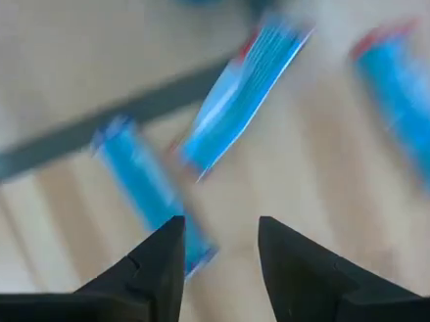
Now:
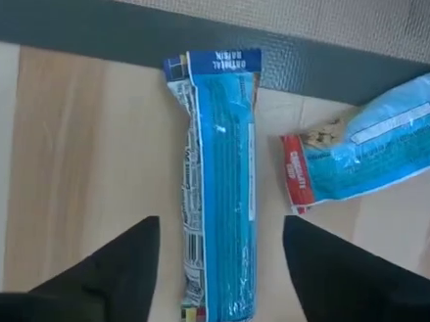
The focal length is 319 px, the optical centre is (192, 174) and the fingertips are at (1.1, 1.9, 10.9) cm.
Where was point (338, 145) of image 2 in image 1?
[193, 135]
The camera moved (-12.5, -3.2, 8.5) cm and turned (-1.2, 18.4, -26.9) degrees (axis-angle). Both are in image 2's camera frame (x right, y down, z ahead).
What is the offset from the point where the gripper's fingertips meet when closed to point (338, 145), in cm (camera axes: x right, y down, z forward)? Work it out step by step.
Match in image 1: (193, 135)
Lens distortion: small
Corrected for the turn = (193, 135) rotated by (1.2, -18.4, 26.9) degrees = (111, 107)
Disparity in x = 111 - 338 = -227 px
Pixels from centre = 111 - 192 = -81 px
Depth = (focal length * move right - pixels from centre * move ahead) / disparity = (319 * (-12.5) - (-81) * 8.5) / (-227) = (-3987.5 - (-688.5)) / (-227) = -3299 / (-227) = 14.5 cm
Right of the camera = (x - centre x) * depth / focal length = (338 - 192) * 14.5 / 319 = 6.6 cm
Down from the camera = (y - centre y) * depth / focal length = (145 - 174) * 14.5 / 319 = -1.3 cm
Offset = (right, down, depth) - fingertips = (6.6, -1.3, 14.5) - (1.1, 1.9, 10.9) = (5.5, -3.2, 3.6) cm
Would the fingertips close on that exact spot? no
